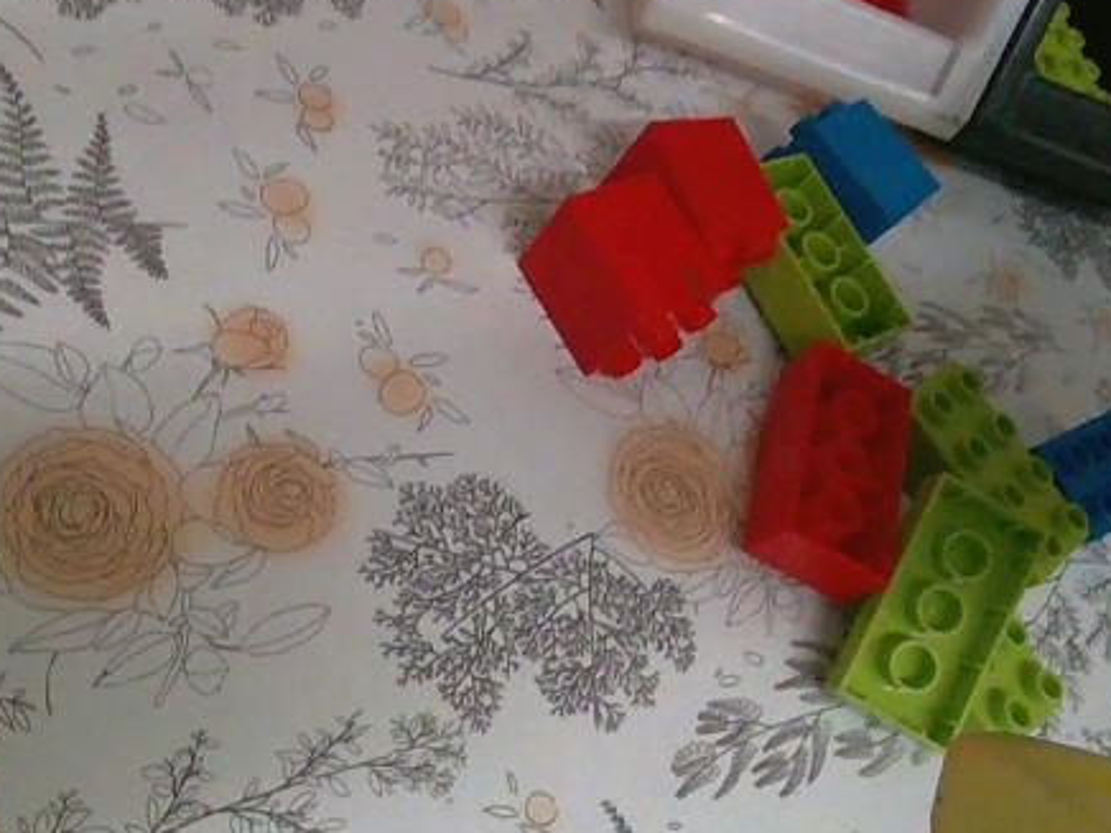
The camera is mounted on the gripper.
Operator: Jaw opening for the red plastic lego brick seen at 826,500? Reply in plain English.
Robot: Just about 0.038m.
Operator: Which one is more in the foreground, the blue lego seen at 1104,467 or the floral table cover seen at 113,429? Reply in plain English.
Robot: The floral table cover, it seems.
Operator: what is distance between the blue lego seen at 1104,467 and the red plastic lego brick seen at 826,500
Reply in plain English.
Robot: Close to 0.116m.
